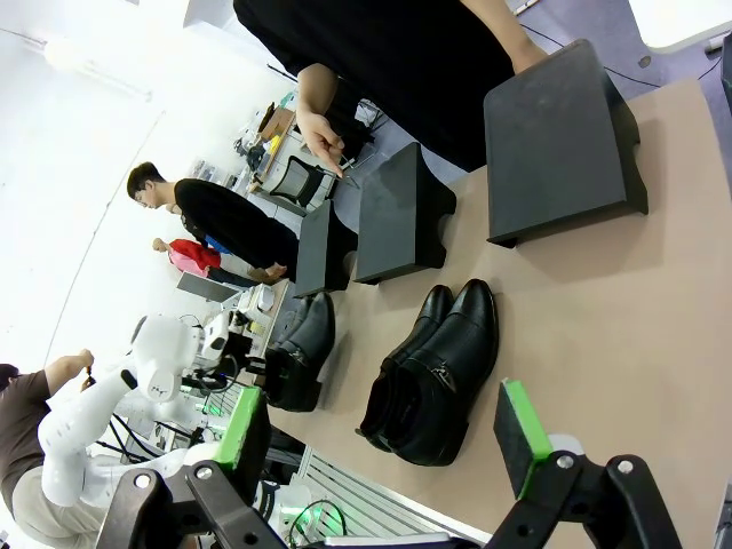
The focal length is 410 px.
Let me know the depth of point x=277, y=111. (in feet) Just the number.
15.3
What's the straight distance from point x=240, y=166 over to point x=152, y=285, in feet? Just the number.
7.0
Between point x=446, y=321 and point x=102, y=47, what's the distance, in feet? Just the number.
18.2
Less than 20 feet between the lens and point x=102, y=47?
Yes
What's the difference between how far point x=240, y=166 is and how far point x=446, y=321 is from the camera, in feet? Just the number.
16.9
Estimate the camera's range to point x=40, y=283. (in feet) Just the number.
12.6
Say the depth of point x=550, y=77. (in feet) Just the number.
1.5
